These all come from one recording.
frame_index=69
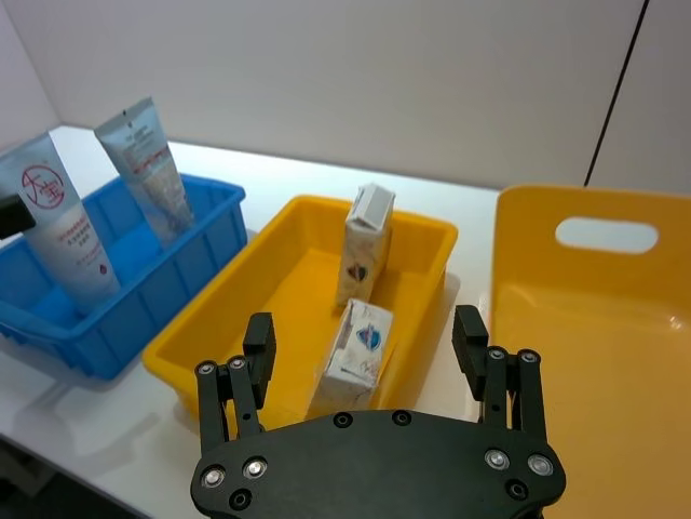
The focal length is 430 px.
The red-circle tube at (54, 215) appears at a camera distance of 35.5 cm.
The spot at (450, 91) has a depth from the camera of 47.6 cm.
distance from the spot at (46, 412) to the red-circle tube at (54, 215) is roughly 16.5 cm
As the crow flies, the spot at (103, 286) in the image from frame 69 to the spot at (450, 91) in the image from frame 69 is 42.2 cm.
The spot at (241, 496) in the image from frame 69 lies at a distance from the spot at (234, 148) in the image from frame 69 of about 64.6 cm.
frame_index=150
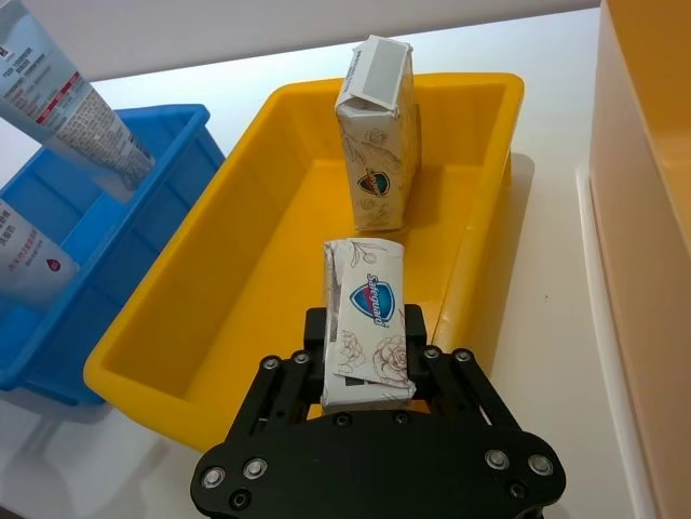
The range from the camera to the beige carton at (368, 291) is 15.2 cm.
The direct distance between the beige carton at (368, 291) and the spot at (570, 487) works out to 12.9 cm.
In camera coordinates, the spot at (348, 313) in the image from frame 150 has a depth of 14.9 cm.
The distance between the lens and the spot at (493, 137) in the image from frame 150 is 22.5 cm.
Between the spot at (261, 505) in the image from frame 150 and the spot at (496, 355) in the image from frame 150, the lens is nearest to the spot at (261, 505) in the image from frame 150.
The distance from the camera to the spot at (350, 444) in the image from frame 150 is 11.0 cm.
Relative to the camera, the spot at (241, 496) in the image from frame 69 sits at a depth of 10.3 cm.
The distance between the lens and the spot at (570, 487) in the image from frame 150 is 18.2 cm.
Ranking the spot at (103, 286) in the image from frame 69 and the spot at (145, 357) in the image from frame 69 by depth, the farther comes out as the spot at (103, 286) in the image from frame 69.
